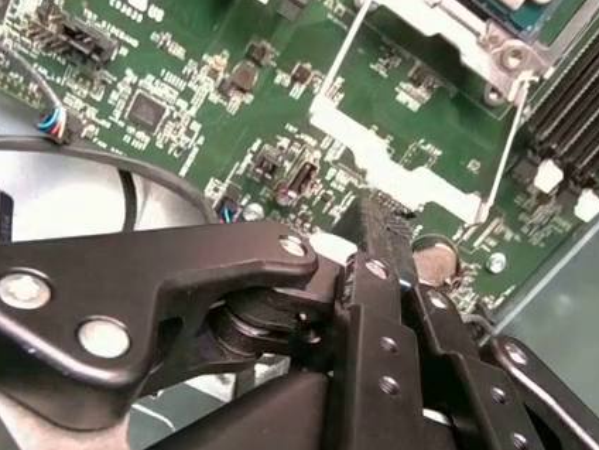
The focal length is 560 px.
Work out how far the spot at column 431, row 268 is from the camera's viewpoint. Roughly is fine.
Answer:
~22 cm
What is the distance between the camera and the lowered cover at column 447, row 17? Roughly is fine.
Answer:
~18 cm
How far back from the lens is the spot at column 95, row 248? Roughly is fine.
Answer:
~9 cm
